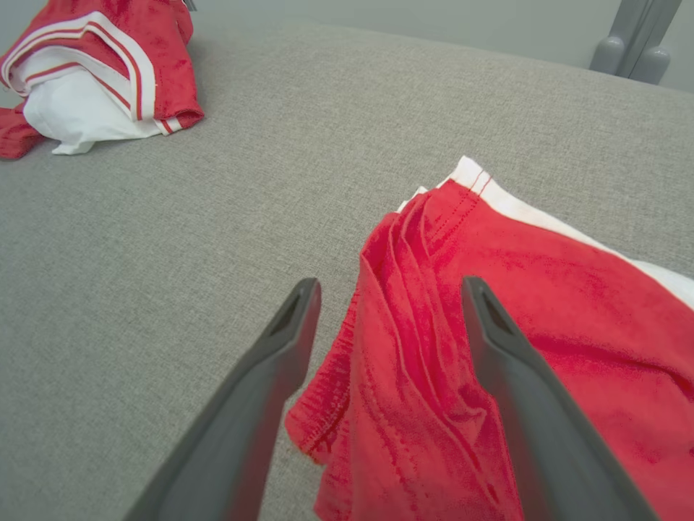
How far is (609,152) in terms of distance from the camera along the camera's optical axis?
0.723 feet

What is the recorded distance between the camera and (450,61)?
1.011 ft

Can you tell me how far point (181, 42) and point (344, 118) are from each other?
0.505 feet

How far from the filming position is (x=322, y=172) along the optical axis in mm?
249

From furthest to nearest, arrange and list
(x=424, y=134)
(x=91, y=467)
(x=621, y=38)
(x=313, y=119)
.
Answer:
1. (x=621, y=38)
2. (x=313, y=119)
3. (x=424, y=134)
4. (x=91, y=467)

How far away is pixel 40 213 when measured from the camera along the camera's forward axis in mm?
289

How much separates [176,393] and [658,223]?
0.283 metres

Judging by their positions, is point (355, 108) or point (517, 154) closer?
point (517, 154)

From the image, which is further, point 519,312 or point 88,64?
point 88,64

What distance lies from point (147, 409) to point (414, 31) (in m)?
0.734

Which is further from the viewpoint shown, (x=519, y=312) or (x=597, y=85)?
(x=597, y=85)

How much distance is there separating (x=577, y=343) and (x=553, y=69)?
0.259 meters

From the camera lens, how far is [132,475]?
0.184m

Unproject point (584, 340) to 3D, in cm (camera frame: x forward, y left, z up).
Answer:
(13.5, -9.5, -3.2)

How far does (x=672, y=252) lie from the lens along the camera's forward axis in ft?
0.577

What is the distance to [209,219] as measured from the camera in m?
0.247

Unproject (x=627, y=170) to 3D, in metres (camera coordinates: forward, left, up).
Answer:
(0.210, -0.178, 0.057)

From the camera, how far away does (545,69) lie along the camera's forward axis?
0.285 meters

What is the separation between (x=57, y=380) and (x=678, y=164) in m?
0.405

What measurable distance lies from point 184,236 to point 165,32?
18.2cm

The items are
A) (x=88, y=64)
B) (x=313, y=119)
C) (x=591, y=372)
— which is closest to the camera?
(x=591, y=372)

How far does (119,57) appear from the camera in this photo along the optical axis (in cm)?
30.2

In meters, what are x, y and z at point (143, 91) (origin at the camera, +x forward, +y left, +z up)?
(0.290, 0.160, 0.133)
